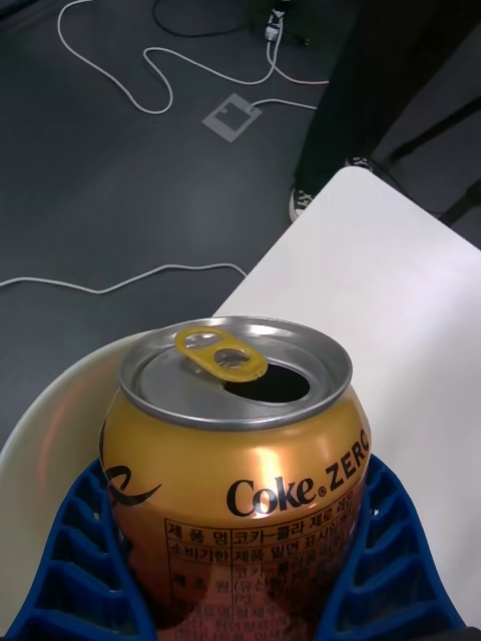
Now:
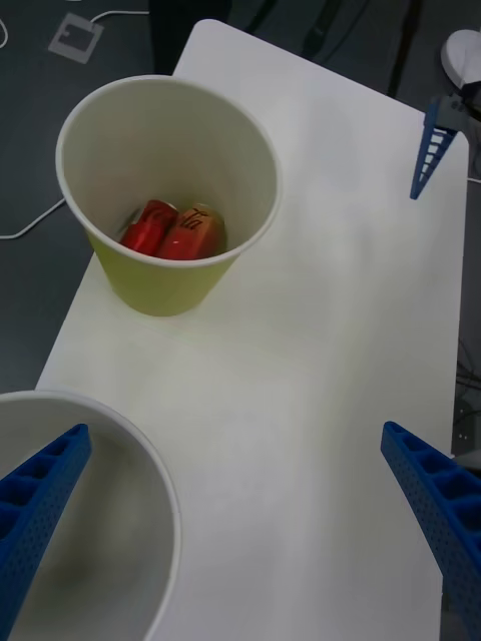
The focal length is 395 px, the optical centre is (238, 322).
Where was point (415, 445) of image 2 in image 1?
out of view
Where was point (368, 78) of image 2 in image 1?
out of view
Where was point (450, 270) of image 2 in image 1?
out of view
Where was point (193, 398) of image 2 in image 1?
out of view
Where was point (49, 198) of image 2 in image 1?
[146, 261]
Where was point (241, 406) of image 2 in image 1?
out of view
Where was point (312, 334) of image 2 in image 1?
out of view
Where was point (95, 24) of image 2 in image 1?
[255, 108]
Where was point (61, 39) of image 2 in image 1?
[218, 115]
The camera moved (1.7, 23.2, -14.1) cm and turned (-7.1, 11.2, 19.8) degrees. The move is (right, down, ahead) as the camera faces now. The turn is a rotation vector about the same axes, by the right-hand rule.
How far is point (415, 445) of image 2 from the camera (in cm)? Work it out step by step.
Same point in image 1: out of view, so can't triangulate
Depth by eye ≈ 12.5 cm
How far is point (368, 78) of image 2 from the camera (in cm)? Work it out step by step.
Same point in image 1: out of view, so can't triangulate
Depth by eye ≈ 193.0 cm
